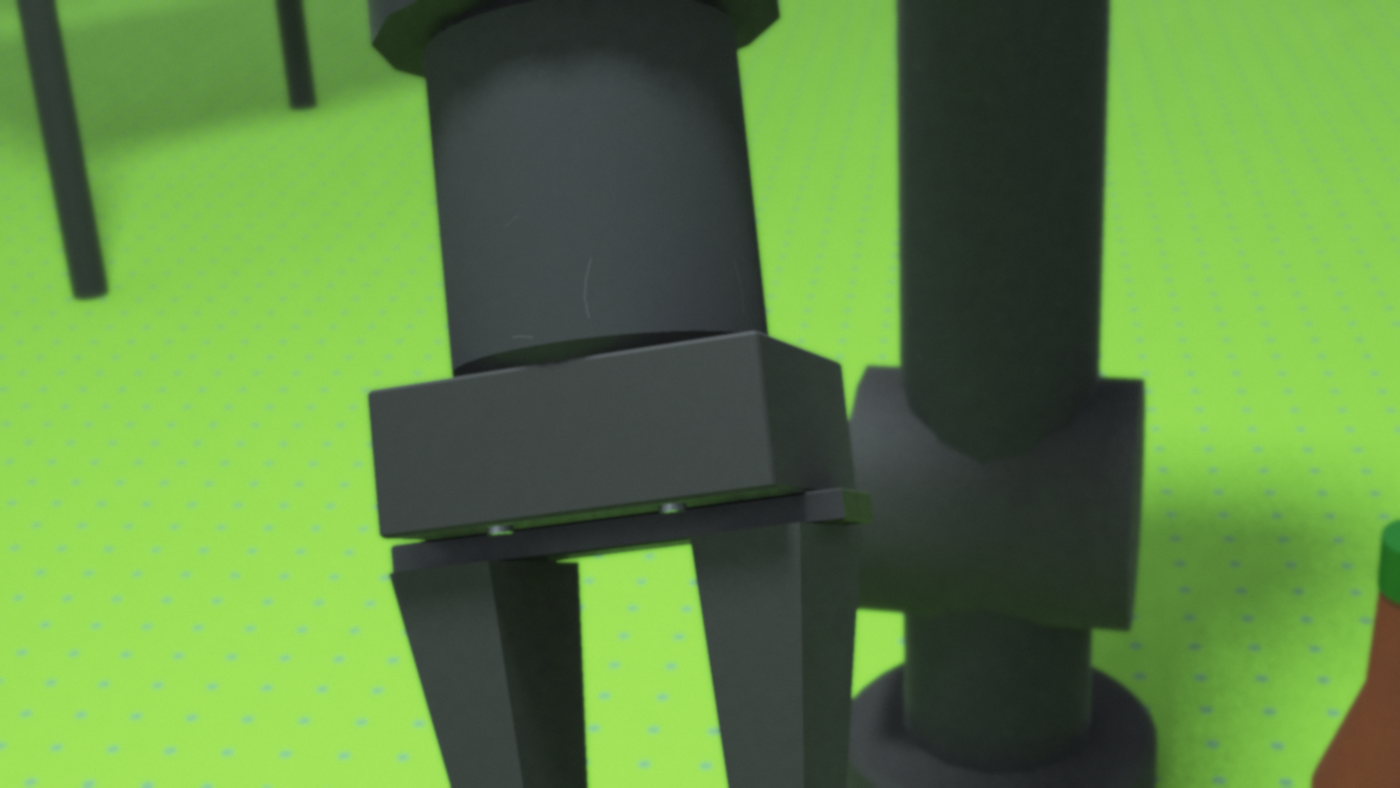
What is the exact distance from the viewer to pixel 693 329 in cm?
36.4

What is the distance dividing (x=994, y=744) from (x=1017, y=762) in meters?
0.013

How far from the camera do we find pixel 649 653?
1.024 metres

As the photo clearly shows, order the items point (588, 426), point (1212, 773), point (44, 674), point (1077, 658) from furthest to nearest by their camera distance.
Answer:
point (44, 674), point (1212, 773), point (1077, 658), point (588, 426)

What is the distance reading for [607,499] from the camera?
1.170 feet

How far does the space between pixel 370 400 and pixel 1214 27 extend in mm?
1920

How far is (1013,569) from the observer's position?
79.6 centimetres

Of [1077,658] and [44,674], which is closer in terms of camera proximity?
[1077,658]

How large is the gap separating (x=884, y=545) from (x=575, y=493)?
1.505 ft

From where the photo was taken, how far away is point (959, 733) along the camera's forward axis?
84.9cm

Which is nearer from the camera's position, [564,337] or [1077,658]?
[564,337]

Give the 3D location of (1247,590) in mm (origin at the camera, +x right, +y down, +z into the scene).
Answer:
(286, 103, 1049)

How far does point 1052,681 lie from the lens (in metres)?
0.837

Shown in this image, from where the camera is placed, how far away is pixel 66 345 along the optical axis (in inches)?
57.90

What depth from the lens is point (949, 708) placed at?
846 mm

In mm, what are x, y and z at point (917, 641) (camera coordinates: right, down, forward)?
(92, 105, 850)

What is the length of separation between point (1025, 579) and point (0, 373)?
0.892 m

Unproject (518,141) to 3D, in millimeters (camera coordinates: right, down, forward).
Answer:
(-33, -46, 366)

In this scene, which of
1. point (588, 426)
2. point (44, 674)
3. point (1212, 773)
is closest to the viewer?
point (588, 426)

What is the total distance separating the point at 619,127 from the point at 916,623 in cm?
51.4

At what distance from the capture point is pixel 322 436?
4.250 feet

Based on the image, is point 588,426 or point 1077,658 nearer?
point 588,426

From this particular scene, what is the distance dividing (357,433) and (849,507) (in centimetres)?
96.4
